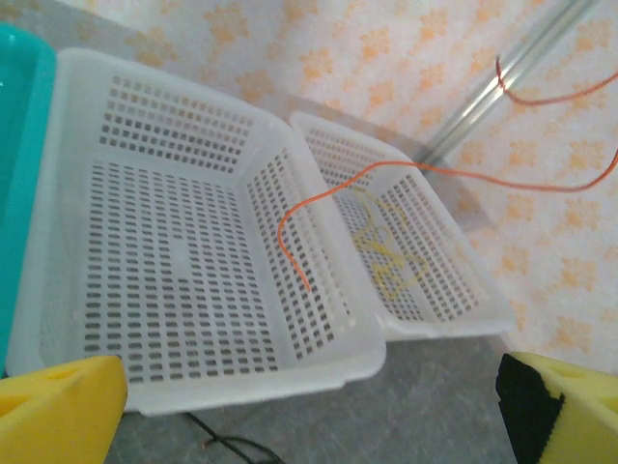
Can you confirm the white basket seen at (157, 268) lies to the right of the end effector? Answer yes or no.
No
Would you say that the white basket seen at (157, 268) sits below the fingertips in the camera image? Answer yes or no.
No
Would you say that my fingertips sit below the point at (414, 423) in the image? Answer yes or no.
No
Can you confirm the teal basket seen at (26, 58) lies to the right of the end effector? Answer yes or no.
No
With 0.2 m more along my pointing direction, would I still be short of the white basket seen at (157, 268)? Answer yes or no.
Yes
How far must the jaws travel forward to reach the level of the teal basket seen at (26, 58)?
28.3 cm
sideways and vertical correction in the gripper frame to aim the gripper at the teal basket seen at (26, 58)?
24.4 cm left; 6.6 cm up
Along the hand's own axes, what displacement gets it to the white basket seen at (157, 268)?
14.8 cm left; 12.0 cm down; 24.7 cm forward
